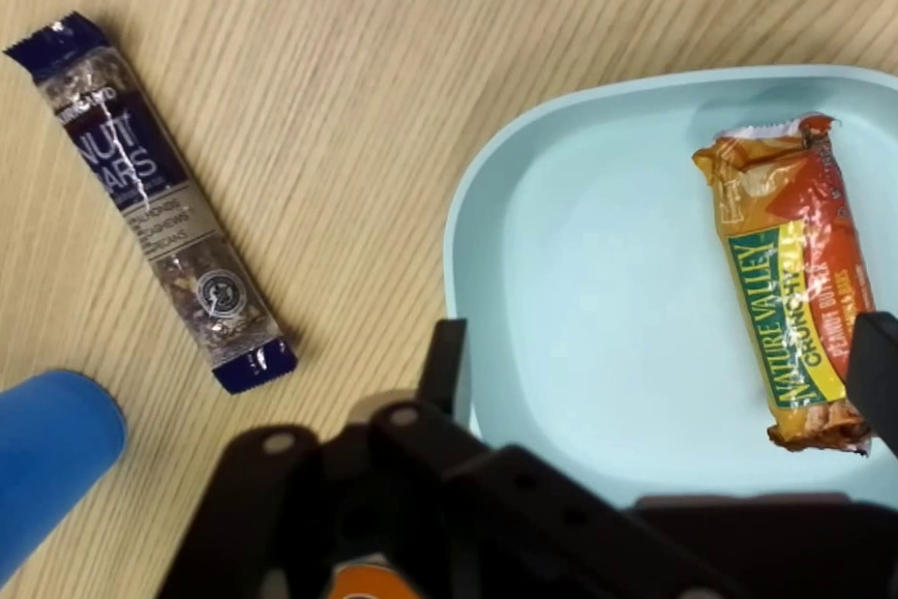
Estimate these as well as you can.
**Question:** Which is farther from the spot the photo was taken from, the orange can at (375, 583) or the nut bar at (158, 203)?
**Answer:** the orange can

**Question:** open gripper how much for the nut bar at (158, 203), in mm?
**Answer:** about 32mm

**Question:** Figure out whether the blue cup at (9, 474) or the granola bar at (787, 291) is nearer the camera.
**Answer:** the granola bar

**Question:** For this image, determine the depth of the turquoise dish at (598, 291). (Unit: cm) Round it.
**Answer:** about 28cm

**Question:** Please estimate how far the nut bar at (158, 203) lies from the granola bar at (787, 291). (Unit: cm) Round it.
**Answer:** about 24cm

